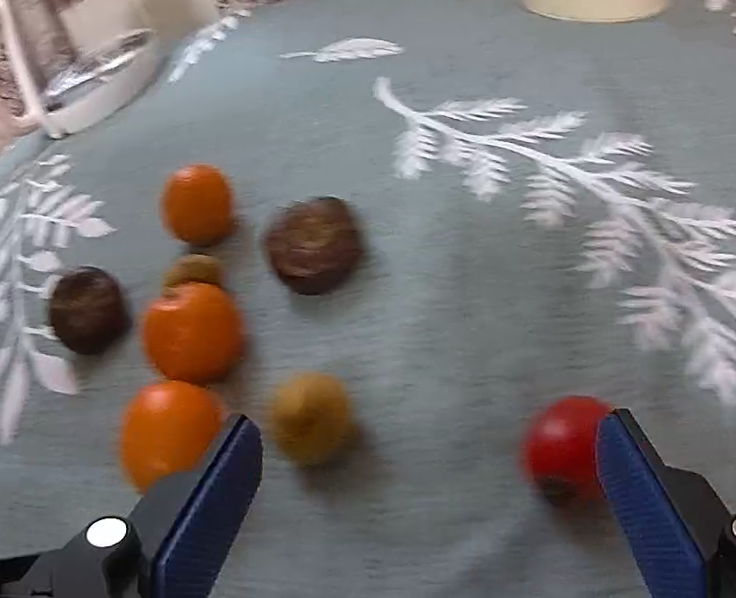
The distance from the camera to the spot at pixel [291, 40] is 43.5cm.
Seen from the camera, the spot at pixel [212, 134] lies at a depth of 34.9cm.
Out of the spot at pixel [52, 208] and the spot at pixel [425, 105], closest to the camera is the spot at pixel [425, 105].
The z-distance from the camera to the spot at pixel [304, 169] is 28.6cm.
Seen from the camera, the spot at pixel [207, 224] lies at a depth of 25.5cm.
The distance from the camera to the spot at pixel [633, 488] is 8.8cm.
